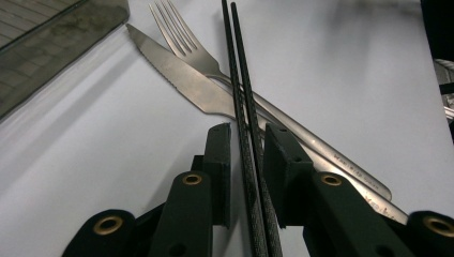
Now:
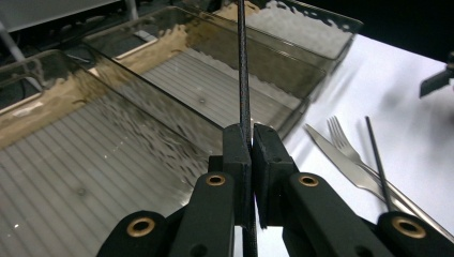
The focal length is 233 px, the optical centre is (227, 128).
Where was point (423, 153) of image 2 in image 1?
[314, 49]
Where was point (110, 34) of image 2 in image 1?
out of view
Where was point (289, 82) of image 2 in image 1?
out of view
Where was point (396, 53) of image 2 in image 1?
out of view
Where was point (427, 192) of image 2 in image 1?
[317, 101]
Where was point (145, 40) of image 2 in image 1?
out of view
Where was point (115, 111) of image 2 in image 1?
out of view
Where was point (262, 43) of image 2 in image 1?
out of view
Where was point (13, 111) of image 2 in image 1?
out of view
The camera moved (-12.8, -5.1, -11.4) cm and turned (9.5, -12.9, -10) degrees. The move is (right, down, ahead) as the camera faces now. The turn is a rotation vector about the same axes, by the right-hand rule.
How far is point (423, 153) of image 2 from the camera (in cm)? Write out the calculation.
Match in image 1: (314, 49)
Lens distortion: small
Without the rotation = (314, 49) rotated by (-9.5, 12.9, 10) degrees = (386, 105)
Disparity in y = 105 - 153 = -48 px
Pixels from centre = 105 - 128 = -23 px
Depth = (focal length * move down - pixels from centre * move ahead) / disparity = (233 * (-5.1) - (-23) * (-11.4)) / (-48) = (-1188.3 - 262.2) / (-48) = -1450.5 / (-48) = 30.2 cm
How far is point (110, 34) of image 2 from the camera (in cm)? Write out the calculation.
Match in image 1: out of view, so can't triangulate
Depth by eye ~ 30.8 cm
